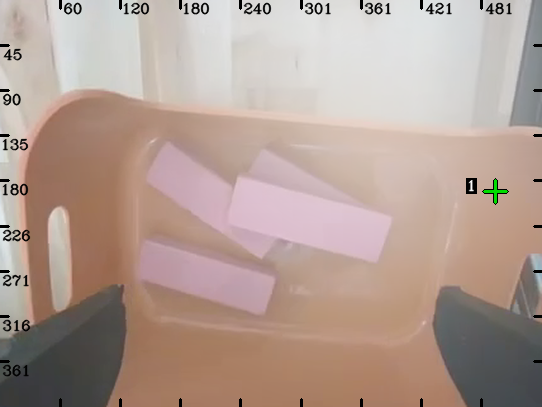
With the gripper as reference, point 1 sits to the right.
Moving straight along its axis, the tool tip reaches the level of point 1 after 3.2 inches.
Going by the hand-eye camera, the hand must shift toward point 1 up.
